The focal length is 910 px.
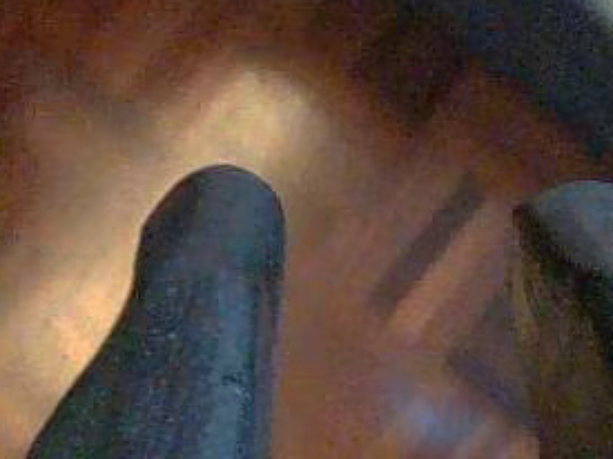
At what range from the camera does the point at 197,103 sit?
72.8 cm

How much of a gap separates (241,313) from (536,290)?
0.037m

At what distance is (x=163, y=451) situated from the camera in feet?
0.200

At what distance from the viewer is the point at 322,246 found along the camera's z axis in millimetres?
680

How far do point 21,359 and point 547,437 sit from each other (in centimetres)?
65.8

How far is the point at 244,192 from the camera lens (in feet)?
0.315

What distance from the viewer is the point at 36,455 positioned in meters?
0.065

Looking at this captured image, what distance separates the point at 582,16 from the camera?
48.0 cm

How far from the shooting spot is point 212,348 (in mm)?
68

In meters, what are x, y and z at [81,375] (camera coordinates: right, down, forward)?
(-0.017, 0.011, 0.070)

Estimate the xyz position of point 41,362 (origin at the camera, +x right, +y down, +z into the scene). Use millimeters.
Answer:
(-203, 101, 697)

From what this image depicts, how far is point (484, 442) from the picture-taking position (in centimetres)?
66.0

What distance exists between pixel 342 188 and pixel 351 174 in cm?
1.3

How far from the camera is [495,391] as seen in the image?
2.182ft

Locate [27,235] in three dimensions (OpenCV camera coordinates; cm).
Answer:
(-22.4, 0.4, 72.8)

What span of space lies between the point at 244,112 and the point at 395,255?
16.7cm
